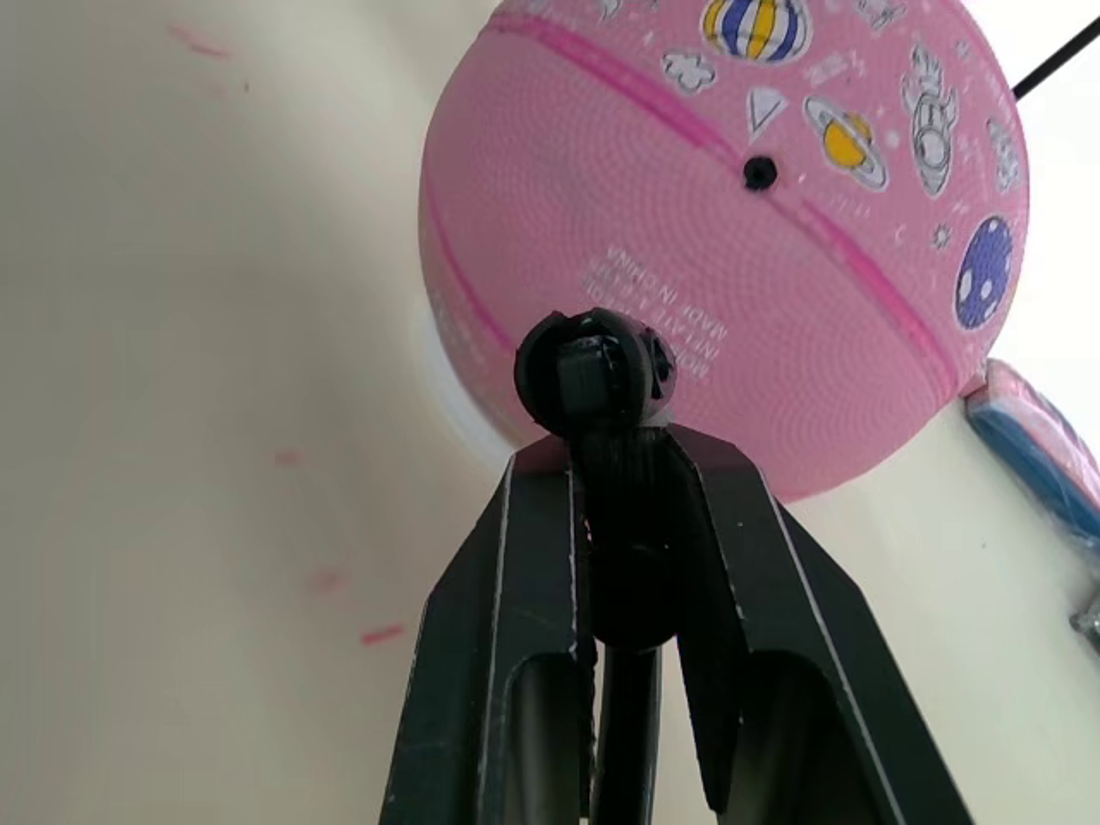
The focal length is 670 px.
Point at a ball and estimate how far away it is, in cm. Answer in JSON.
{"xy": [784, 181], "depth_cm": 12.8}
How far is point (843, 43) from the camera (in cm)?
13.0
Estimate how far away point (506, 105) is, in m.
0.146
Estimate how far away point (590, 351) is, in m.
0.085
